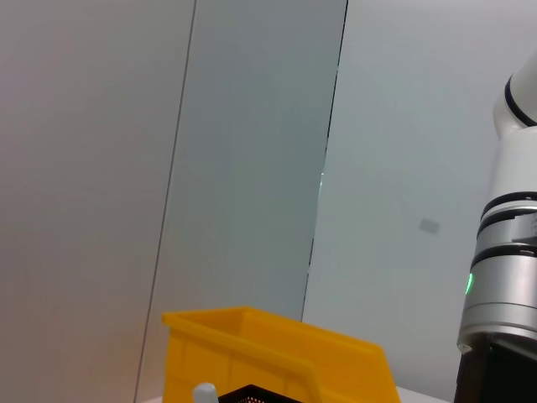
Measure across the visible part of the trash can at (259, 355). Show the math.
True span ~ 22.1 cm
Edge pixels: (166, 355), (383, 355)
Span in the image = 383 - 166 = 217 px
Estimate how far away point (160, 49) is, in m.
0.565
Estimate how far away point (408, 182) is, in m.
0.899
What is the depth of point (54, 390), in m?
0.497
